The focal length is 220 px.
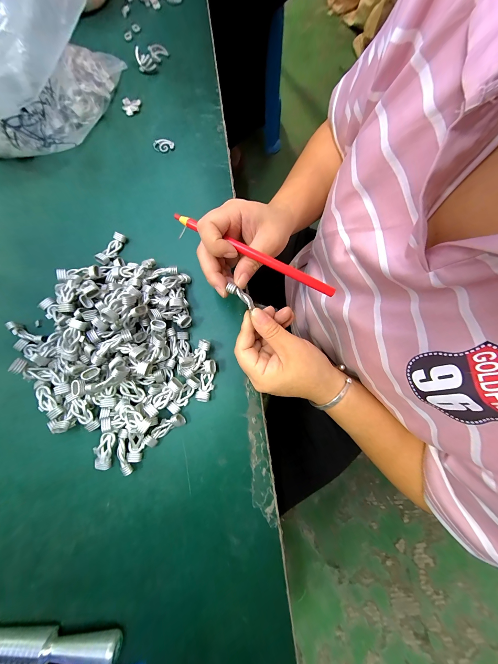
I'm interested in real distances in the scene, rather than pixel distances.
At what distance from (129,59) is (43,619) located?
0.682 meters

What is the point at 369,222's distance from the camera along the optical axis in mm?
213

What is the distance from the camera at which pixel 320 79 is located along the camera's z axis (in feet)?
3.706

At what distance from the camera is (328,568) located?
90.3 centimetres

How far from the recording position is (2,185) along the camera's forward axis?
0.300 metres

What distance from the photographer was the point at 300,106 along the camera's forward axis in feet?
3.778

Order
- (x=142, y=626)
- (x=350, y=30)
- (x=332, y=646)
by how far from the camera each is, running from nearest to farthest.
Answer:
(x=142, y=626), (x=332, y=646), (x=350, y=30)

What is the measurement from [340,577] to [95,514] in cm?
114.7

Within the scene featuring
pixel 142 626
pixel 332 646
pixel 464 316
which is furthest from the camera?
pixel 332 646

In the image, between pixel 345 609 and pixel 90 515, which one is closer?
pixel 90 515

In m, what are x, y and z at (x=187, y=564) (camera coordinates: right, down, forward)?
(-0.062, 0.235, 0.226)

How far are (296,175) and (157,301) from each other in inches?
8.96

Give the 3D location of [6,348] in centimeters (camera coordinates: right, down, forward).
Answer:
(-26.9, 1.8, 24.7)

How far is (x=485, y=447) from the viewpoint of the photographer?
0.144 metres

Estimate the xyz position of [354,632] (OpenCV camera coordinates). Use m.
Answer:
(0.416, 1.181, 0.877)

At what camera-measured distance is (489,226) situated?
0.141 metres

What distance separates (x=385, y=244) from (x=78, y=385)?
1.052ft

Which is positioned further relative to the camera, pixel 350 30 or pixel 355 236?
pixel 350 30

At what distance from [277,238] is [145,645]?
0.407 m

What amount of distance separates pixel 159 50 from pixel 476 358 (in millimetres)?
545

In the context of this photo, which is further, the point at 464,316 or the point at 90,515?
the point at 90,515

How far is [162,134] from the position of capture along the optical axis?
0.312 m

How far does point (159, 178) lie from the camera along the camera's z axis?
308 millimetres
